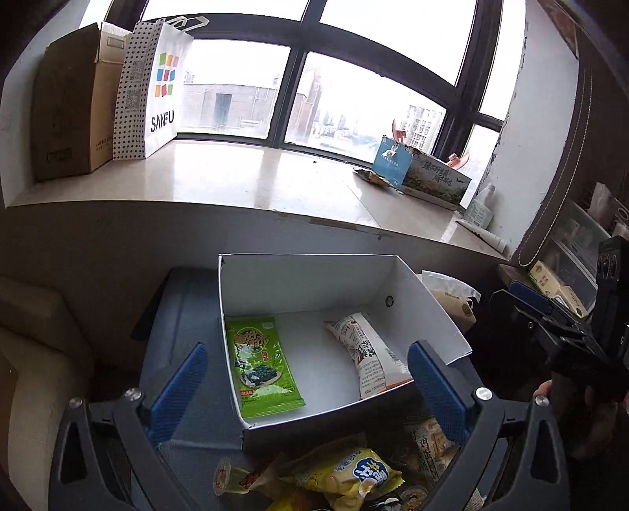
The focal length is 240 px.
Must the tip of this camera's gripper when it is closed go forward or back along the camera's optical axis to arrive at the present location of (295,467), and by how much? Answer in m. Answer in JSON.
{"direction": "forward", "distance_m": 0.050}

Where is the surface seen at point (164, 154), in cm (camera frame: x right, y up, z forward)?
(-40.1, 32.3, 51.8)

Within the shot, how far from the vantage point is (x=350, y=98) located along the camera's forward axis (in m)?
0.745

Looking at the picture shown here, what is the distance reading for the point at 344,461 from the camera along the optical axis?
0.559ft

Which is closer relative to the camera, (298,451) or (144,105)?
(298,451)

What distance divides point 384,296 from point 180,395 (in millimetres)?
397

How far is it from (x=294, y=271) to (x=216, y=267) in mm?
178

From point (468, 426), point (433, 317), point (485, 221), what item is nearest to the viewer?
point (468, 426)

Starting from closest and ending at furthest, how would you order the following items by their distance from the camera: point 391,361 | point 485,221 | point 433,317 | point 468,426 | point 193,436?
point 468,426, point 193,436, point 391,361, point 433,317, point 485,221

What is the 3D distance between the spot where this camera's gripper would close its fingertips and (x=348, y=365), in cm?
23.9

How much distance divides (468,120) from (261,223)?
41.13 inches

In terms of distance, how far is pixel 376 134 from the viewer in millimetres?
856

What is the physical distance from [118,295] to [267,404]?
425mm

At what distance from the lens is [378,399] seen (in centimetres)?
19.5

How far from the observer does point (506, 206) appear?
61.0 cm

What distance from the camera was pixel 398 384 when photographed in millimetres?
262

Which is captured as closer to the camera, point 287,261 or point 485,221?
point 287,261

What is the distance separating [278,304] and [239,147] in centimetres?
58.4

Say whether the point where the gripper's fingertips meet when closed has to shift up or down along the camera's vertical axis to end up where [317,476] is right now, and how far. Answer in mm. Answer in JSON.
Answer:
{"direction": "down", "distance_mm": 145}

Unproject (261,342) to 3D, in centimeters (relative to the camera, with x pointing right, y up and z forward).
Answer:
(-6.8, -9.8, 32.1)

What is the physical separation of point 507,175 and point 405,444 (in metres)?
0.877

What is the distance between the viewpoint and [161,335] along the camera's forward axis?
0.973 feet

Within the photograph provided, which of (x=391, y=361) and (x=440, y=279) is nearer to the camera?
(x=391, y=361)

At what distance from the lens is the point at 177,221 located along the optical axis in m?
0.355

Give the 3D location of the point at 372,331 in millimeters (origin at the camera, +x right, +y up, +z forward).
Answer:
(86, -83, 324)

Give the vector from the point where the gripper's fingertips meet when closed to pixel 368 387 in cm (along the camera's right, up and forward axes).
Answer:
(7.3, -10.7, 13.8)

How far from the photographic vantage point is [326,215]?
0.423m
